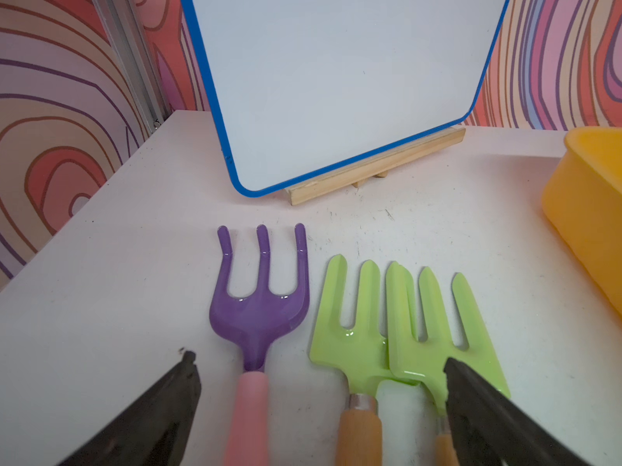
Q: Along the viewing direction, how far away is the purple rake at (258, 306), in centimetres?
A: I'd say 18.7 centimetres.
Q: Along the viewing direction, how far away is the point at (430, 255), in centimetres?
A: I'd say 23.0 centimetres.
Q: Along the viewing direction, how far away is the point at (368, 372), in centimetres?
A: I'd say 16.0 centimetres.
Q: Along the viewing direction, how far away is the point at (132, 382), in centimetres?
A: I'd say 16.3 centimetres.
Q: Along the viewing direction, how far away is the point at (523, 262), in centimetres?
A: I'd say 22.6 centimetres.
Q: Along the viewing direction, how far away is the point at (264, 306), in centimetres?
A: I'd say 18.6 centimetres.
